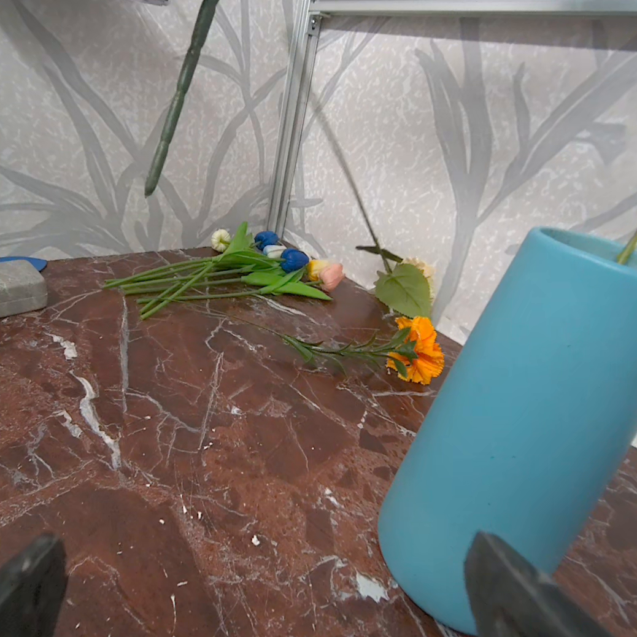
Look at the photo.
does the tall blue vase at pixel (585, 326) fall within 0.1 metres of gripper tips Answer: Nope.
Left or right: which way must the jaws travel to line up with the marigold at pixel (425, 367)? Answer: Right.
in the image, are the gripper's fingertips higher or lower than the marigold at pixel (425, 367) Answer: Lower.
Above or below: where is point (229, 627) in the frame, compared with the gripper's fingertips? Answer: Below.
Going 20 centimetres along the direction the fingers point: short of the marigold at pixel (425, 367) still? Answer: Yep.
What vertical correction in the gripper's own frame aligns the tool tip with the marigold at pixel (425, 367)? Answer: 0.174 metres down.
